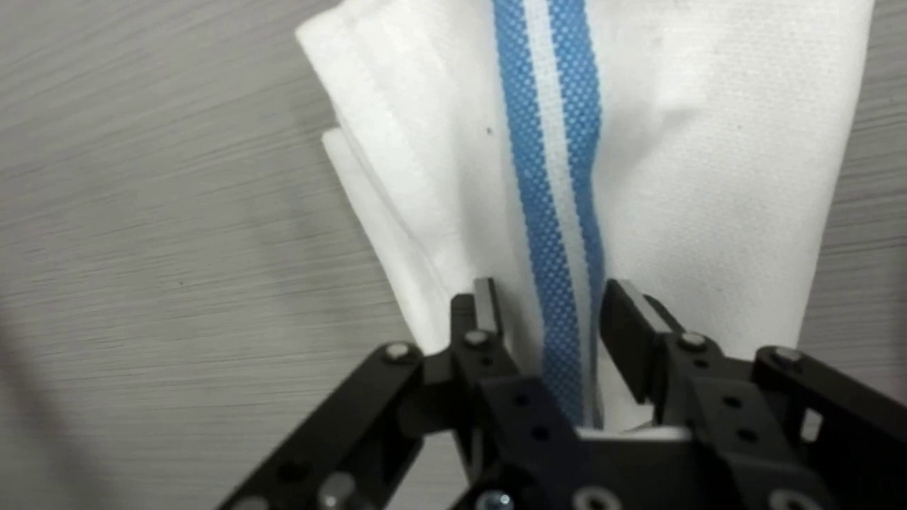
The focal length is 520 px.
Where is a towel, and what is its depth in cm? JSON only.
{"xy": [577, 142], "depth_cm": 13.5}
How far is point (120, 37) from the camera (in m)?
0.210
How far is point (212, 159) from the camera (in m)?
0.222
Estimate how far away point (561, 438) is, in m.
0.087
